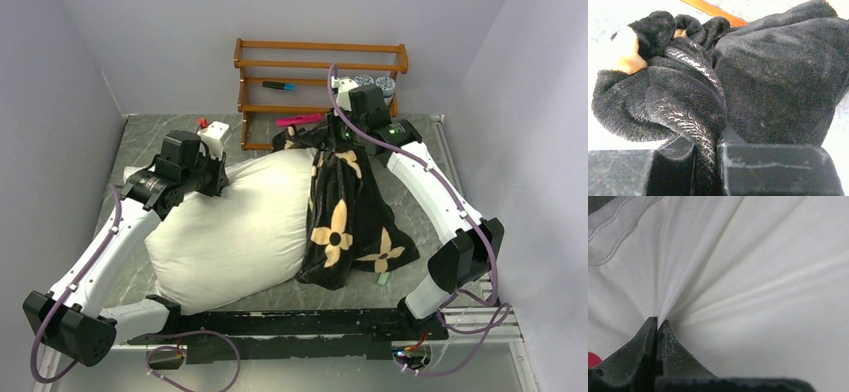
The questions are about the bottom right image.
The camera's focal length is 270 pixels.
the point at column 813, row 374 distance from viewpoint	0.183m
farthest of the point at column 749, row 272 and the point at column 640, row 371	the point at column 749, row 272
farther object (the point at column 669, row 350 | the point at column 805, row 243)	the point at column 805, row 243
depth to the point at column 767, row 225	0.174m
